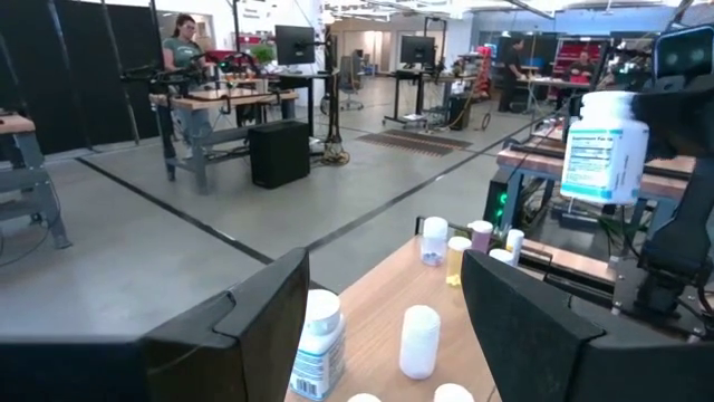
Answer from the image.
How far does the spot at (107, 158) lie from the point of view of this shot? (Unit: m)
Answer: Somewhere near 4.09 m.
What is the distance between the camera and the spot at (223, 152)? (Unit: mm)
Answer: Roughly 3862 mm from the viewpoint.
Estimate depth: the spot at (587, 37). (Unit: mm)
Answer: About 5002 mm from the camera.
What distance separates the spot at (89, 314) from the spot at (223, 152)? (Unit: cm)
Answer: Close to 235 cm.
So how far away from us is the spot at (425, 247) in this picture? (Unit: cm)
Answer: About 52 cm.
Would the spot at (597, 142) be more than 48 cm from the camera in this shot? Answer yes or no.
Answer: no
